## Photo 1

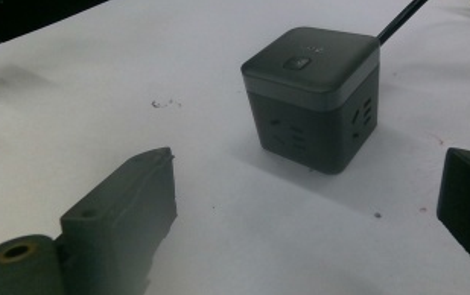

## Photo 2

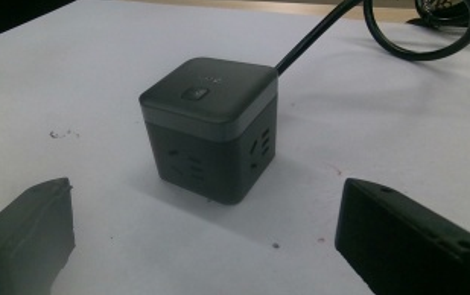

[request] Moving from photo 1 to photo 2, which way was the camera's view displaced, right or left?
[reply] Right.
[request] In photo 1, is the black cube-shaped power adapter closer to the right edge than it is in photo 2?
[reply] Yes.
